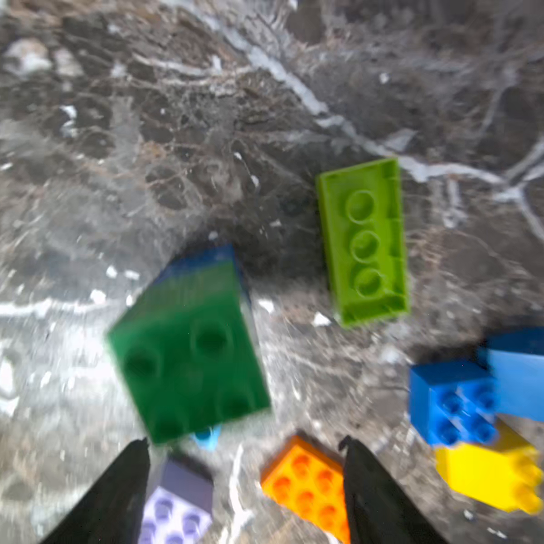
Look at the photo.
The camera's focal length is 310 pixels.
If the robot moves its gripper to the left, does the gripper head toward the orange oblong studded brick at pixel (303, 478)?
no
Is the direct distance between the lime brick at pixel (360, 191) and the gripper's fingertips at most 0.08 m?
no
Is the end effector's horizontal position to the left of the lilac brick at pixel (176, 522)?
no
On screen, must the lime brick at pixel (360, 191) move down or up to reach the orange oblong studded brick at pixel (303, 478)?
down
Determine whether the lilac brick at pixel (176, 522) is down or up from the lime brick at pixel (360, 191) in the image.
down
